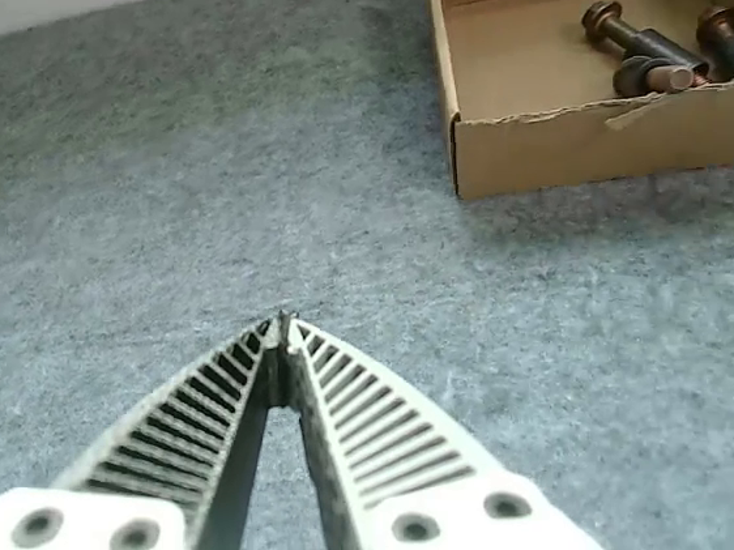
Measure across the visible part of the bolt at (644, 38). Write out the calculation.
Physical span ~ 6.6 cm
Edge pixels: (585, 14), (708, 65)
Span in the image = sqrt((708 - 585)**2 + (65 - 14)**2) = 133 px
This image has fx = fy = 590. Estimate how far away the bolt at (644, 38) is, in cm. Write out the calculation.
Depth = focal length * physical span / span in the image = 590 * 6.6 / 133 = 29.3 cm
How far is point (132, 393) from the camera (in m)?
0.26
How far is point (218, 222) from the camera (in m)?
0.30
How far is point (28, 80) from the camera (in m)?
0.43
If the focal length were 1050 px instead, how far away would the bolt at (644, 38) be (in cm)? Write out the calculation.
Depth = focal length * physical span / span in the image = 1050 * 6.6 / 133 = 52.1 cm
